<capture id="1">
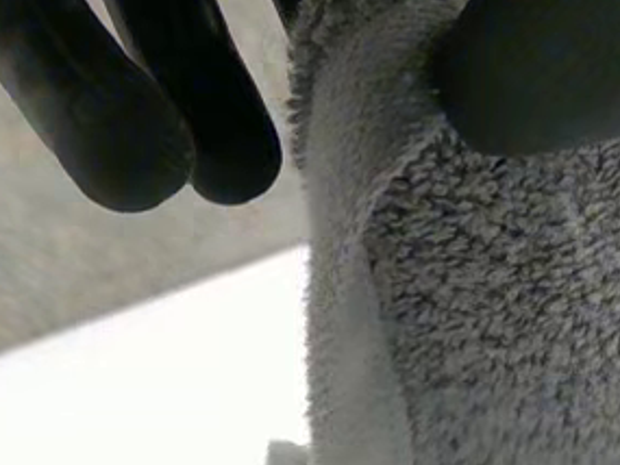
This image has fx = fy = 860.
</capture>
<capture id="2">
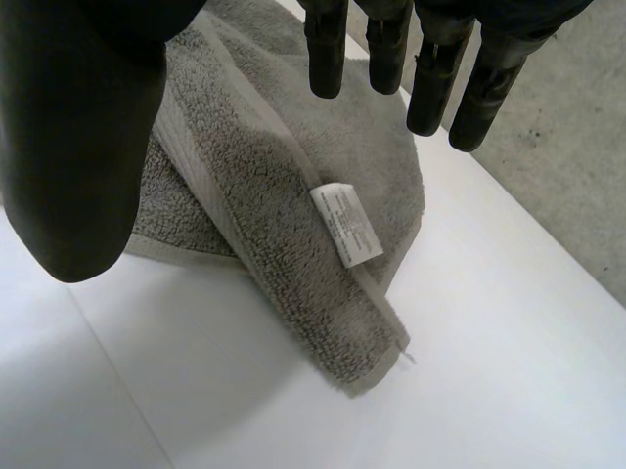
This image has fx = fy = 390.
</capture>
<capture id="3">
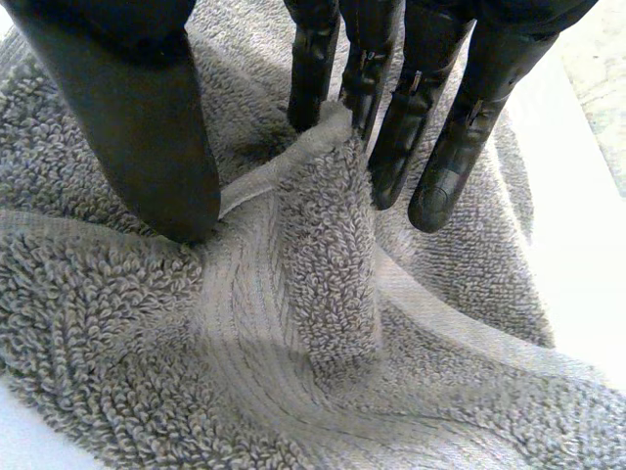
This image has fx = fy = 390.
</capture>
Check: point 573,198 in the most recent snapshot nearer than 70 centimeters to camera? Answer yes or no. Yes
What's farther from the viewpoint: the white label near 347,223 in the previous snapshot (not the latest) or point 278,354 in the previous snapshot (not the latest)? The more distant is the white label near 347,223 in the previous snapshot (not the latest).
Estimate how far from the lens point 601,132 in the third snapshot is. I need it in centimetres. 52.8 centimeters.
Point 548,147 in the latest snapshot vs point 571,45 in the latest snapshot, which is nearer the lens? It looks like point 548,147 in the latest snapshot is nearer.
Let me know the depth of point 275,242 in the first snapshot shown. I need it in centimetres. Estimated at 69.9 centimeters.
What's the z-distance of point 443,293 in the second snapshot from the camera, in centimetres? It's roughly 28.2 centimeters from the lens.
